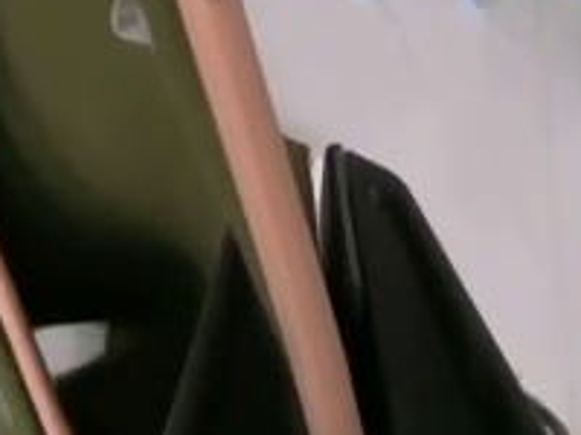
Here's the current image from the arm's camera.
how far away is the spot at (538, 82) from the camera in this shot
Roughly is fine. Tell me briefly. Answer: It's about 1.5 m away.
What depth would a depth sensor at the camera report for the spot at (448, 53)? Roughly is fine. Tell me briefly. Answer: 1.5 m, roughly.
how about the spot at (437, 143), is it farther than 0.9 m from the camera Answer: Yes
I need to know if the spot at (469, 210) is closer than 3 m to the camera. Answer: Yes
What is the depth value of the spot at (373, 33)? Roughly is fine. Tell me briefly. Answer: Roughly 1.4 m.
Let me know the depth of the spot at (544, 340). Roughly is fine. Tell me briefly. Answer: About 1.4 m.
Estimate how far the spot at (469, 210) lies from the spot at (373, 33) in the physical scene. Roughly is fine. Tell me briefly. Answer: I get 0.3 m.
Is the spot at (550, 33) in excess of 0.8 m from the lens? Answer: Yes
